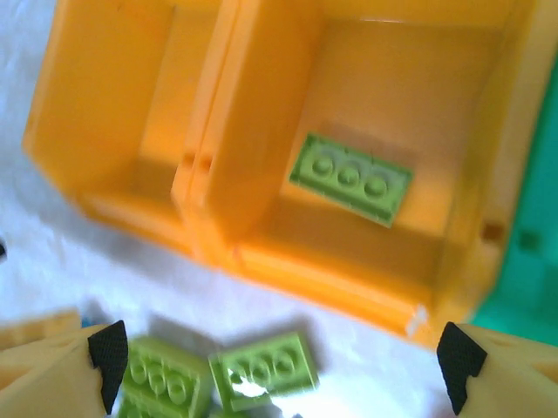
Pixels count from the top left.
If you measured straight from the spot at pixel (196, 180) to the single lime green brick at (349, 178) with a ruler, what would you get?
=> 8.8 cm.
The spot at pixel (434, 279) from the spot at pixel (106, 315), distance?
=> 23.8 cm.
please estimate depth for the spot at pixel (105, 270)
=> 27.0 cm.
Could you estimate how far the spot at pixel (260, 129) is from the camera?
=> 17.6 cm.
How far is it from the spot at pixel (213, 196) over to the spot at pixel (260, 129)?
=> 4.7 cm.
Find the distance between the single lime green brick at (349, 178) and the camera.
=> 19.5 cm.
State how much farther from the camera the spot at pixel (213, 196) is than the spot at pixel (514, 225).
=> 4.4 cm.
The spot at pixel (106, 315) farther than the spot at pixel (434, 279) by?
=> 9.0 cm.
